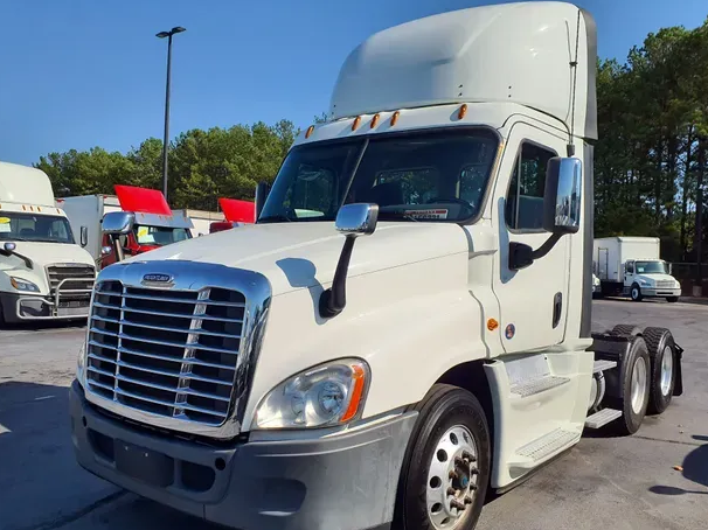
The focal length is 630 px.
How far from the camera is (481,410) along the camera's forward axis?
11.9ft

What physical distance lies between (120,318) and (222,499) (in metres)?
1.16

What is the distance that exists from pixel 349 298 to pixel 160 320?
0.96 m

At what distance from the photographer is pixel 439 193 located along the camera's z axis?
13.5 ft

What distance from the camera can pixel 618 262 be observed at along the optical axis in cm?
3381

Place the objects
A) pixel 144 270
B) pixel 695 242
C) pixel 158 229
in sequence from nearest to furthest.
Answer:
1. pixel 144 270
2. pixel 158 229
3. pixel 695 242

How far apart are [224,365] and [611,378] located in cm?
446

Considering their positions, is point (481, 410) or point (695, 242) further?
point (695, 242)

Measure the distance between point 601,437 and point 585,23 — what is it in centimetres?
383

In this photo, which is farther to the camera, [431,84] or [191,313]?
[431,84]

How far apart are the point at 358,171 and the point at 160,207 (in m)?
16.3

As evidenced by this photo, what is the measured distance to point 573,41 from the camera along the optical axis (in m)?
4.99

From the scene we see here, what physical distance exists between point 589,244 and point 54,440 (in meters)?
4.87

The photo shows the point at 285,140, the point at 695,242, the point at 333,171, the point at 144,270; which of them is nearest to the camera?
the point at 144,270

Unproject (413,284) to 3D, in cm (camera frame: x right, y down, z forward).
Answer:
(32, 10, 342)

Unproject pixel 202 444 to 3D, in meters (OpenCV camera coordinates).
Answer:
(-0.72, 0.85, 2.98)

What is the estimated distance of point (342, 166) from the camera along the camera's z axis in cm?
450

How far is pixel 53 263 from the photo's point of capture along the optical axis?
1333 centimetres

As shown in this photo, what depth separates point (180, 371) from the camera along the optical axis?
3073 millimetres

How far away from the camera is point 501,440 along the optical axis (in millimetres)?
3780

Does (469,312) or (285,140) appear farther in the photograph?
(285,140)

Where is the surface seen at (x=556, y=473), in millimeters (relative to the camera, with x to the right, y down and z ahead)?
(1627, 1675, 5084)

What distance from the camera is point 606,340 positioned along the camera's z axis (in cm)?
642
